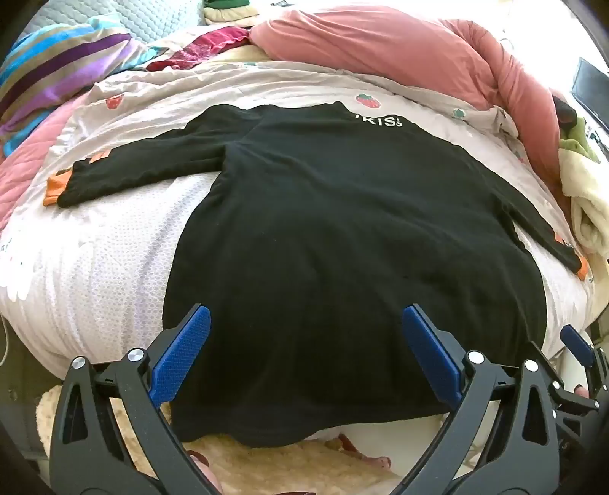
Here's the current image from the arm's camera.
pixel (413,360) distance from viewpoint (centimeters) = 15
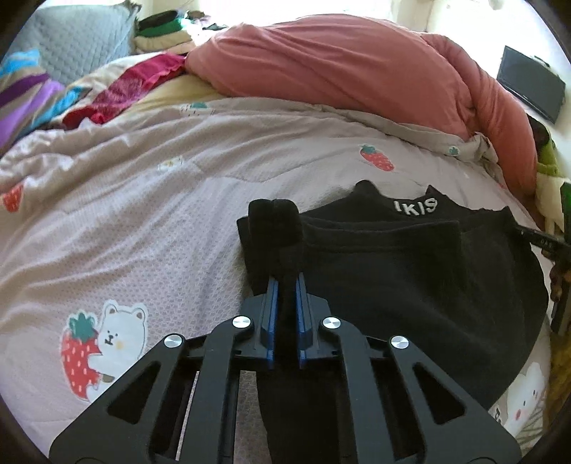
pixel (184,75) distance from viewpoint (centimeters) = 58
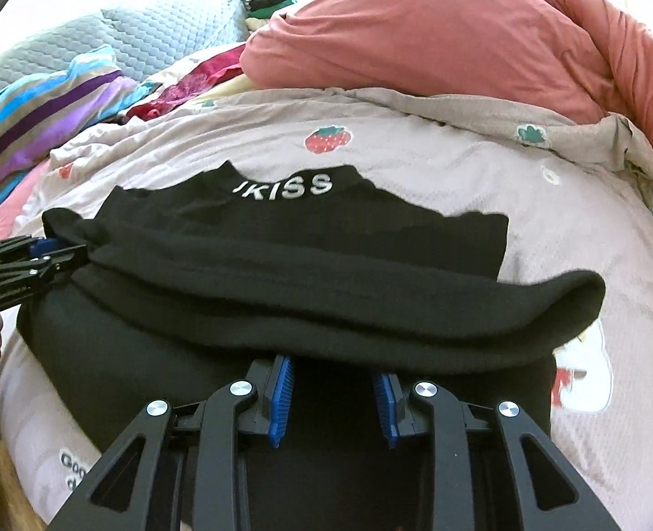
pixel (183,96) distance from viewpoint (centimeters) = 61
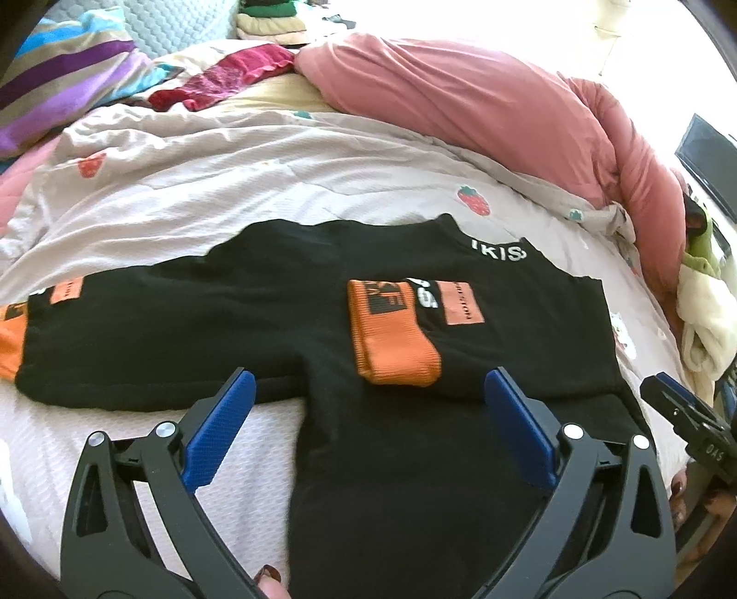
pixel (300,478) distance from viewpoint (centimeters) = 13
